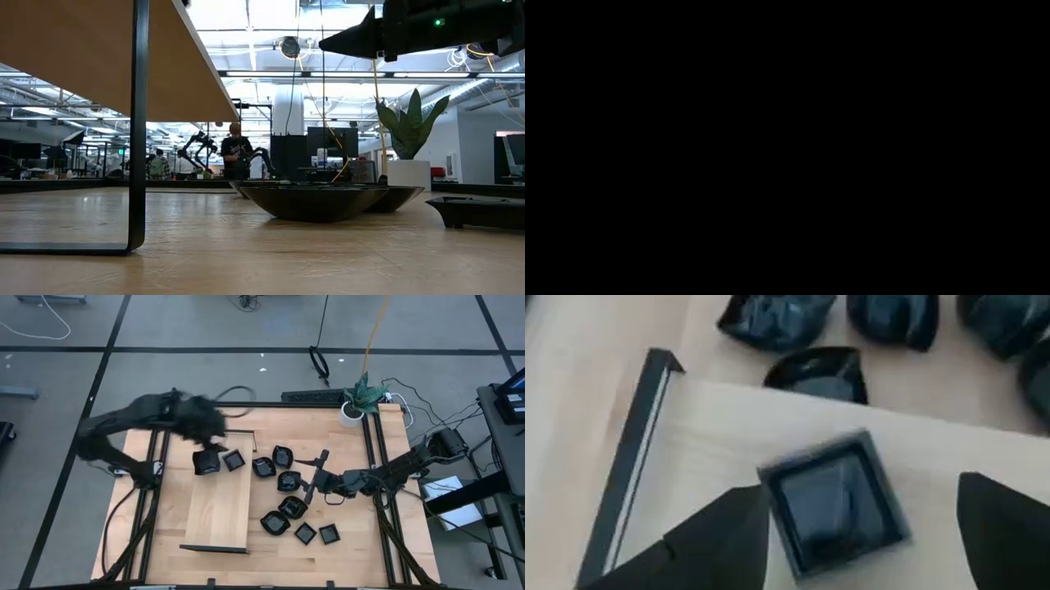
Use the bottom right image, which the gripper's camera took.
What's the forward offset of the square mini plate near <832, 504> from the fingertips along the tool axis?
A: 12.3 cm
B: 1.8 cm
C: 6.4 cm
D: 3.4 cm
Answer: A
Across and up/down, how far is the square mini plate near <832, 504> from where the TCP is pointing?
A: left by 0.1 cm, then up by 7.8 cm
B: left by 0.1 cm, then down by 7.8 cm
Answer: B
